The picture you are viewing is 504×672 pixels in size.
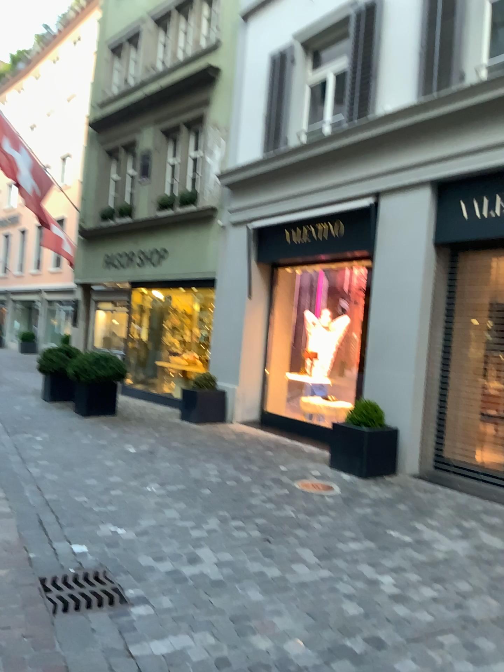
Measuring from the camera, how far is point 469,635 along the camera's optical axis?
2.63m

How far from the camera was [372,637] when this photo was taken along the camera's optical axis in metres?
2.54

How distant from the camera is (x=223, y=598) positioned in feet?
9.29

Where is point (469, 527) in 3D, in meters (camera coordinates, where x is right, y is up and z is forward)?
(1.61, -1.46, 4.11)

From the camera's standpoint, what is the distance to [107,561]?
10.5 feet

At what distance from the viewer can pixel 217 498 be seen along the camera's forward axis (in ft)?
14.6

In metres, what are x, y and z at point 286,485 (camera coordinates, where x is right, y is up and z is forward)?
(0.31, -1.38, 4.92)

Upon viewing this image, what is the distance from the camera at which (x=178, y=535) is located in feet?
12.0

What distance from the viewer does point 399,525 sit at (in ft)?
13.5

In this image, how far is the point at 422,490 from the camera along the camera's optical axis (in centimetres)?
495

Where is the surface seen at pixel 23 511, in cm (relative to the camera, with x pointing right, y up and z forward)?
(-160, -129, 394)

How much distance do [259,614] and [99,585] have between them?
33.6 inches

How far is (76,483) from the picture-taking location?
4684 millimetres

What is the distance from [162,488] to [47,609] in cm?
203
